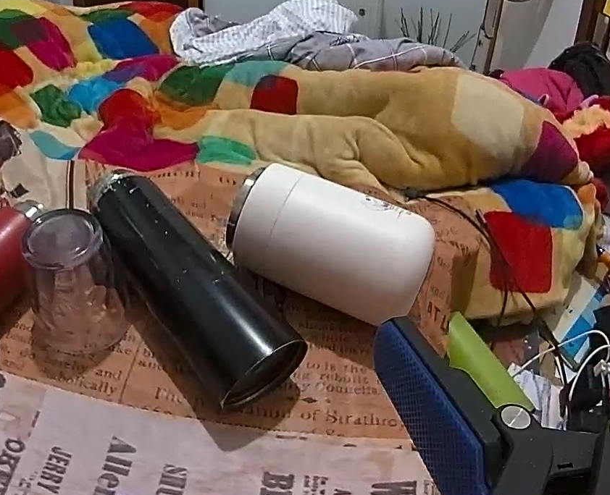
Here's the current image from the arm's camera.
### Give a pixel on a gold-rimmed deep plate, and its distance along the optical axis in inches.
I can't tell, because I don't see any gold-rimmed deep plate.

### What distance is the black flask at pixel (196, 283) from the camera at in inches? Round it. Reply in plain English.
The black flask at pixel (196, 283) sits about 11 inches away.

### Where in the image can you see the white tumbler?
(330, 250)

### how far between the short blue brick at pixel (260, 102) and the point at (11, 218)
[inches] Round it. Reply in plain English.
No short blue brick in view, so I can't say.

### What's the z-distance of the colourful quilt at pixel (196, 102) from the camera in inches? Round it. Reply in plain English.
Depth: 29 inches.

